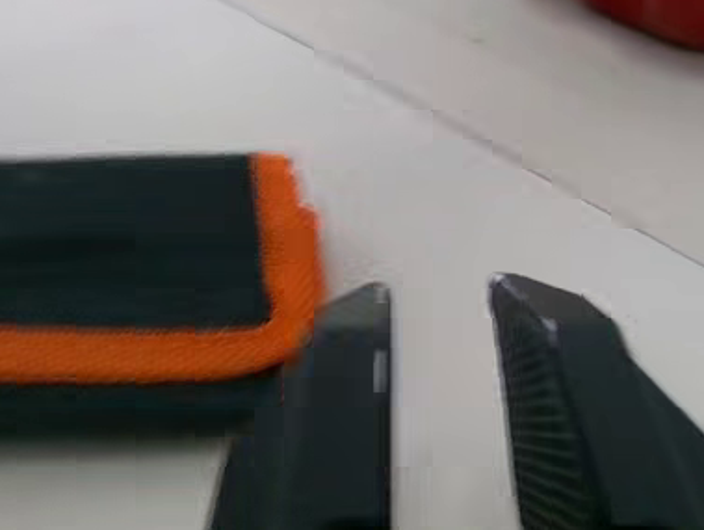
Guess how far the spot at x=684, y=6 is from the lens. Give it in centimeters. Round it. 27 centimeters.
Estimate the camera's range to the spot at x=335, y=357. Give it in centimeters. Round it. 7 centimeters.
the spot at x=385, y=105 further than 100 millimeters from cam Yes.
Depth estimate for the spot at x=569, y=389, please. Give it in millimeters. 67 millimeters.
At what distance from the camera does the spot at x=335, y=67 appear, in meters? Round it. 0.23 meters.
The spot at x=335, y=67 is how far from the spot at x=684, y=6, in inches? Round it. 5 inches.
